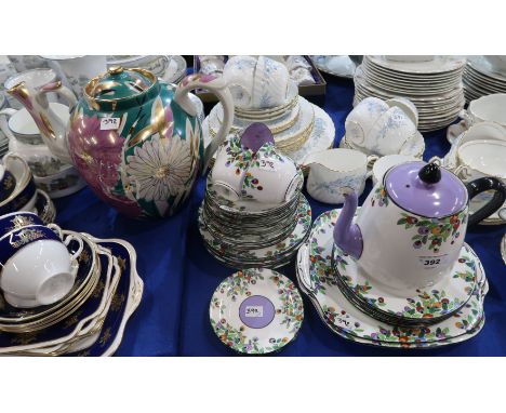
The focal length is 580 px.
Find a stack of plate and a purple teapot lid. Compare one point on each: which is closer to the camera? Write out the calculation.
Stack of plate: at (384, 308), depth ~ 70.8 cm
Purple teapot lid: at (425, 189), depth ~ 64.3 cm
Compare the depths: 64.3 < 70.8
Closer to the camera: purple teapot lid
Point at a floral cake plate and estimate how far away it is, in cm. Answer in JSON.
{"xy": [364, 322], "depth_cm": 72.2}
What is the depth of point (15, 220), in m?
0.69
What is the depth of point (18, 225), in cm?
68.9
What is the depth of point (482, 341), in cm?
77.0
